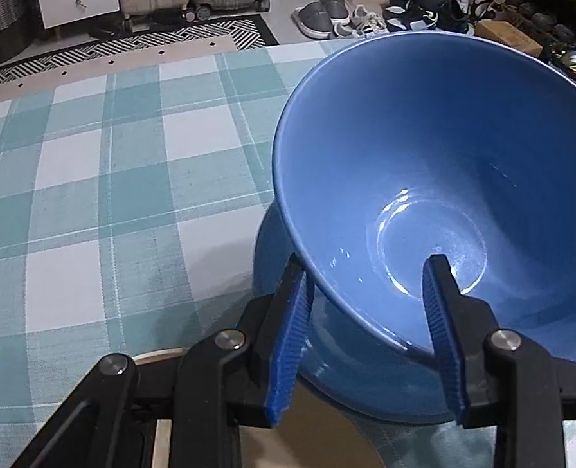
> Give me the depth of the teal checked cloth located at (56, 177).
44.4 cm
> Give me the depth of the spot at (249, 447).
28.3 cm
> Give me the depth of the large blue bowl located at (461, 170).
20.6 cm
> Give me the depth of the spot at (170, 35).
164.5 cm
